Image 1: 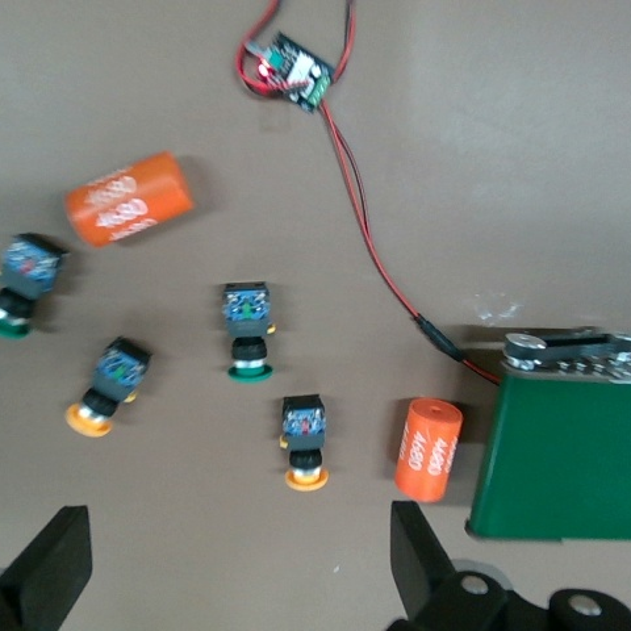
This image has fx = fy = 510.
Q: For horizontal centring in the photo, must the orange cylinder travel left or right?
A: Right
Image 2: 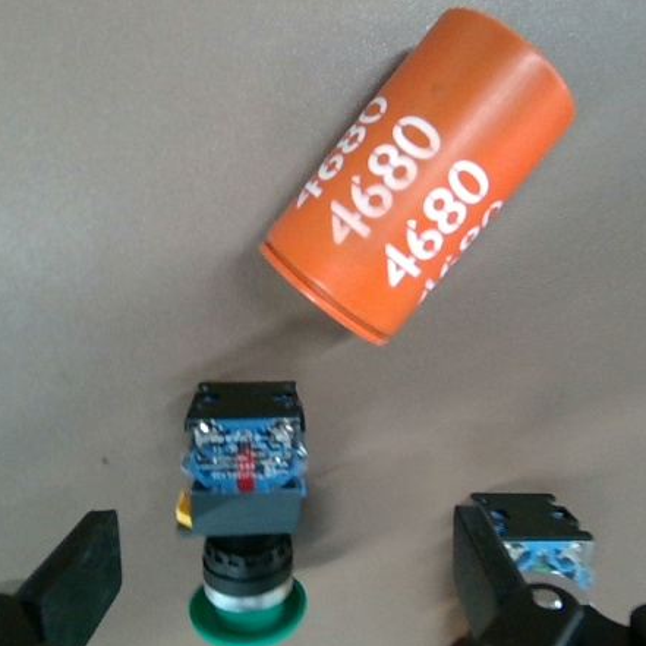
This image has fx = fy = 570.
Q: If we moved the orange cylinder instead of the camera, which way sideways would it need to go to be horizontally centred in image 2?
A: Left
